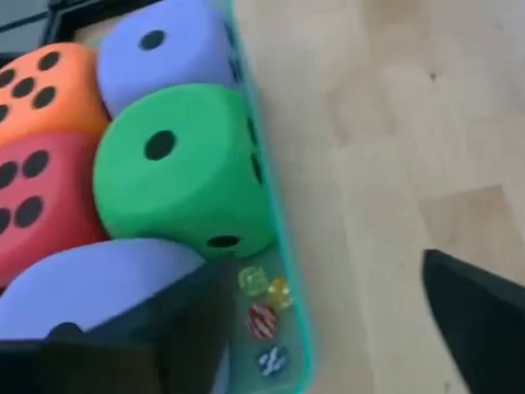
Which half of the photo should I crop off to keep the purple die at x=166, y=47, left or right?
right

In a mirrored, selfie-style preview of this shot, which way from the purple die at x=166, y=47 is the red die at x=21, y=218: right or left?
right

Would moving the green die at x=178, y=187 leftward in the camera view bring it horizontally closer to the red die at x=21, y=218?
yes

